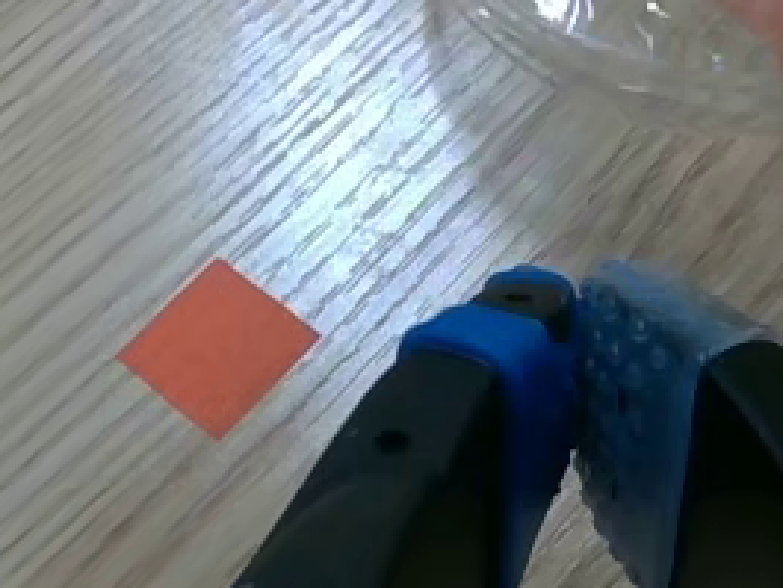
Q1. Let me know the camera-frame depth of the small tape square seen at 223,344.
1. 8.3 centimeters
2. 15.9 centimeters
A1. 2

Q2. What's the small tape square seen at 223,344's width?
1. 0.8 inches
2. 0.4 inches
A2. 1

